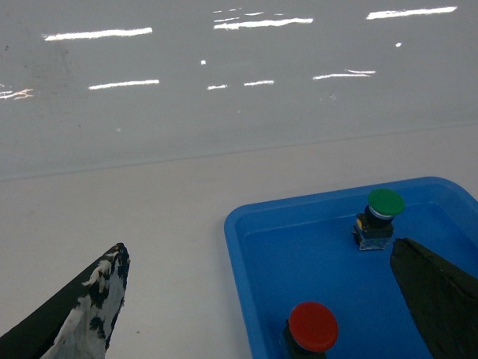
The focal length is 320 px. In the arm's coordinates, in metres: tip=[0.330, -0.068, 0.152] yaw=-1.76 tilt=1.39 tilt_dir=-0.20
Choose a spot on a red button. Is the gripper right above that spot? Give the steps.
Red button: pixel (312, 323)
Where the gripper would land: below the image
Gap right in the image ≈ 0.051 m
Gap up in the image ≈ 0.057 m
Image right, in the arm's axes = (cos(yaw), sin(yaw)) = (cos(-1.76), sin(-1.76)) = (-0.188, -0.982)
Image up, in the arm's axes = (-sin(yaw), cos(yaw)) = (0.982, -0.188)
Move = gap right × image right + gap up × image up = 0.051 × (-0.188, -0.982) + 0.057 × (0.982, -0.188) = (0.046, -0.061) m
Target = tip + move = (0.330, -0.068) + (0.046, -0.061) = (0.376, -0.129) m
Length of the move = √(0.046² + (-0.061)²) = 0.076 m
Lined up (within 0.02 m)? 0.076 ≥ 0.02, so no
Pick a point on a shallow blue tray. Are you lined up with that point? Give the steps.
Shallow blue tray: pixel (295, 254)
Where the gripper would land: below the image
Gap right in the image ≈ 0.064 m
Gap up in the image ≈ 0.173 m
Image right, in the arm's axes = (cos(yaw), sin(yaw)) = (cos(-1.76), sin(-1.76)) = (-0.188, -0.982)
Image up, in the arm's axes = (-sin(yaw), cos(yaw)) = (0.982, -0.188)
Move = gap right × image right + gap up × image up = 0.064 × (-0.188, -0.982) + 0.173 × (0.982, -0.188) = (0.158, -0.095) m
Target = tip + move = (0.330, -0.068) + (0.158, -0.095) = (0.488, -0.163) m
Length of the move = √(0.158² + (-0.095)²) = 0.184 m
Lined up (within 0.02 m)? 0.184 ≥ 0.02, so no
